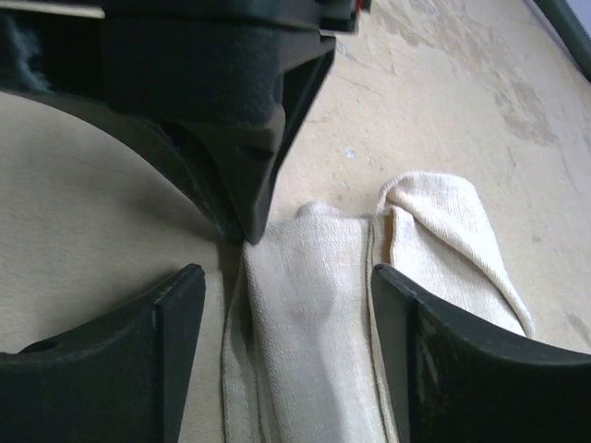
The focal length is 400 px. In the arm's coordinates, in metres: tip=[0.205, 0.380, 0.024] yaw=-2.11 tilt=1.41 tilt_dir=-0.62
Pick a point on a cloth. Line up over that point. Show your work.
Cloth: at (305, 389)
Going straight down, the gripper lands at: (274, 279)
Error right in the image ~ 0.015 m
Error up in the image ~ -0.040 m
Image right, in the arm's axes = (cos(yaw), sin(yaw)) = (cos(-2.11), sin(-2.11)) = (-0.513, -0.858)
Image up, in the arm's axes = (-sin(yaw), cos(yaw)) = (0.858, -0.513)
Move = error right * image right + error up * image up = 0.015 * (-0.513, -0.858) + (-0.040) * (0.858, -0.513) = (-0.042, 0.008) m
Target = tip + move = (0.205, 0.380) + (-0.042, 0.008) = (0.163, 0.388) m
Distance to move = sqrt((-0.042)**2 + 0.008**2) = 0.043 m
Lined up before moving (within 0.02 m)? 0.043 >= 0.02, so no
